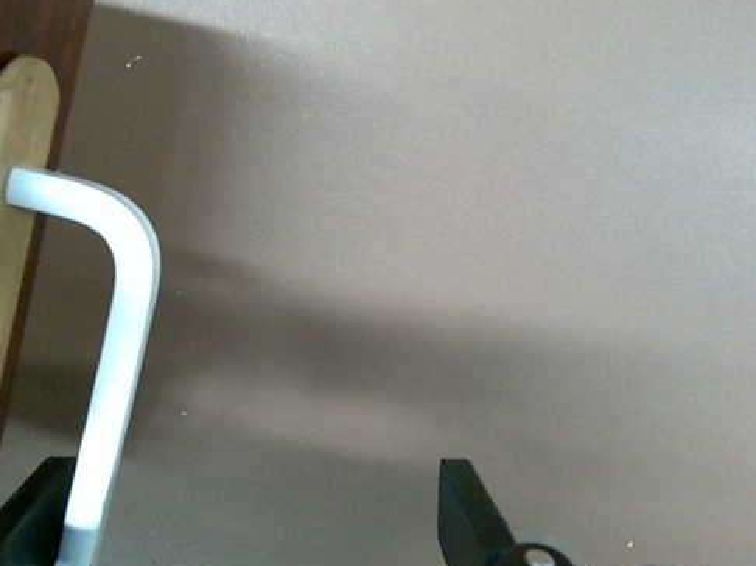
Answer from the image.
Compared with the jaws, the white loop handle at (120, 350) is off to the left.
Measured from the camera, the white loop handle at (120, 350) is 0.119 m away.
The end-effector-frame vertical offset from the gripper line to the white loop handle at (120, 350) comes out to 0.046 m up.
